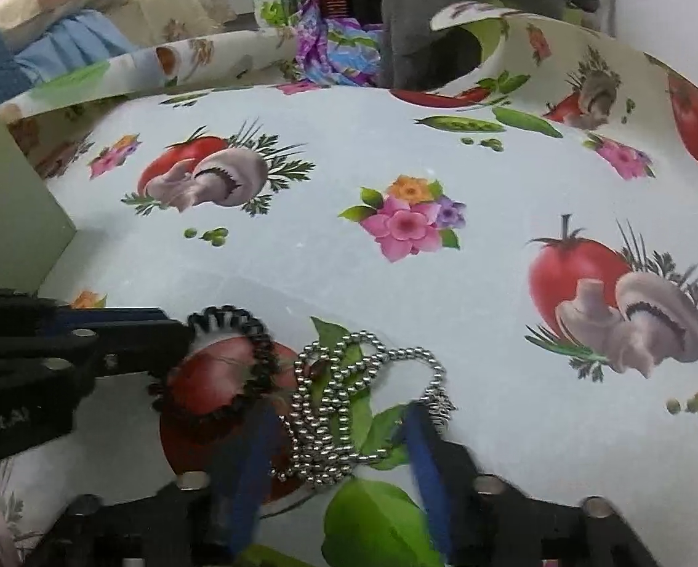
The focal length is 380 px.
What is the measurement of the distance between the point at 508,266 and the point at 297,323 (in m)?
0.10

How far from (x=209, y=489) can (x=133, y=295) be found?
0.13 metres

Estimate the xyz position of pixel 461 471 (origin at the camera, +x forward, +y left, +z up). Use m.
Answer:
(0.081, -0.028, -0.045)

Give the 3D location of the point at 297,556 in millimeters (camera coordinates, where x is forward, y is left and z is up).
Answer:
(100, 16, -89)

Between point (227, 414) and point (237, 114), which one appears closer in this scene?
point (227, 414)

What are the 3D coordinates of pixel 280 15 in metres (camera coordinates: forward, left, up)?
(1.062, 0.224, 0.940)

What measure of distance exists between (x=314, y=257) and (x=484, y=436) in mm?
104

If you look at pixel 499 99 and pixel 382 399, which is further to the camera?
pixel 499 99

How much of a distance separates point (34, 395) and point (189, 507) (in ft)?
0.14

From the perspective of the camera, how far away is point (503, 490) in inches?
2.83

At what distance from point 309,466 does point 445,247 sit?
11.1cm

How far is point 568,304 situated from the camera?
0.15m

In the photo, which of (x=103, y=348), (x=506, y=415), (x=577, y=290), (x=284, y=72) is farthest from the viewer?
(x=284, y=72)

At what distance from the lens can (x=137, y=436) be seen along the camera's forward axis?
125 millimetres

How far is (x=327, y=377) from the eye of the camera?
0.14 m

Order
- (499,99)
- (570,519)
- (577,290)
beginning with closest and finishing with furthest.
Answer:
1. (570,519)
2. (577,290)
3. (499,99)

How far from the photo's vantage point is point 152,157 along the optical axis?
0.775 feet

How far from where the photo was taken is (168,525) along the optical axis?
5.6cm

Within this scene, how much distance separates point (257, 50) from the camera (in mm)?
497

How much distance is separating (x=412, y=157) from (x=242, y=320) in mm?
129

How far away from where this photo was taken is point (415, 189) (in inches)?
7.49

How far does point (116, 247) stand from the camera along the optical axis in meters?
0.18

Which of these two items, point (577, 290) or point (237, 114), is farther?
point (237, 114)
